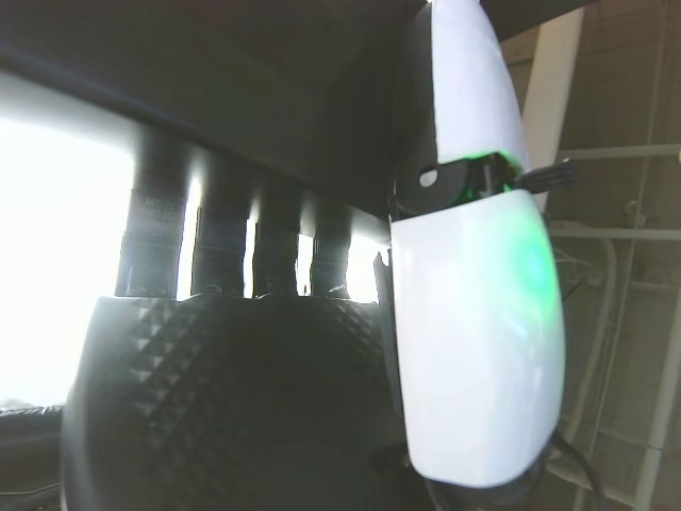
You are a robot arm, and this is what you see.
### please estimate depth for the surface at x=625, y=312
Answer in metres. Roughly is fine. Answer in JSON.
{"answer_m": 1.84}

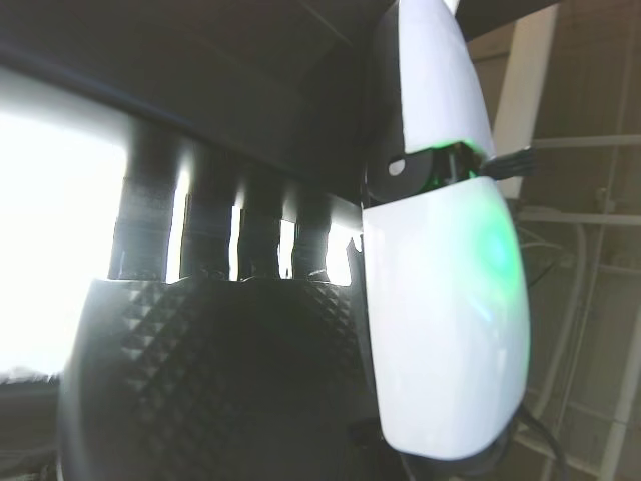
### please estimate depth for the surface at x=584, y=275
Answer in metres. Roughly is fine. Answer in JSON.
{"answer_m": 1.82}

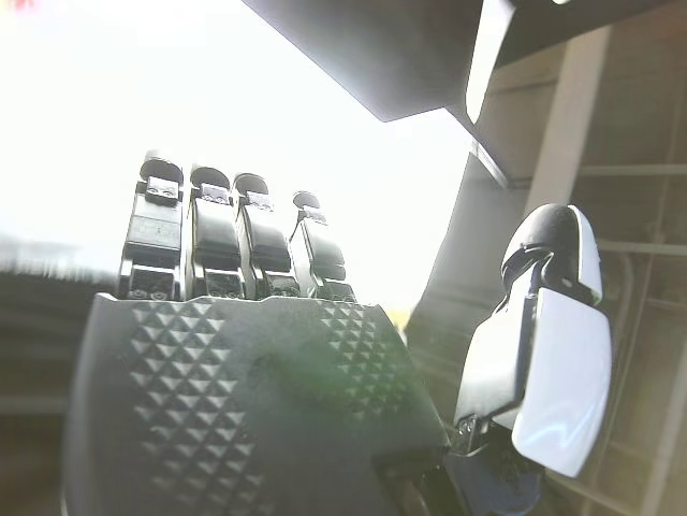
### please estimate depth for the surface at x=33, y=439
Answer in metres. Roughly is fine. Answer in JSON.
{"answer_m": 0.50}

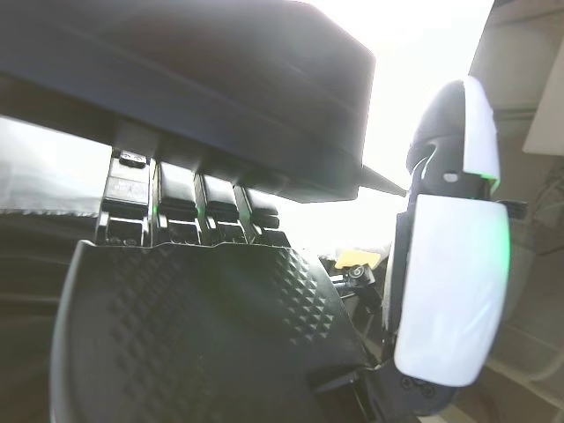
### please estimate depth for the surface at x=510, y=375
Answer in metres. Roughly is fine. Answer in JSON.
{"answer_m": 1.80}

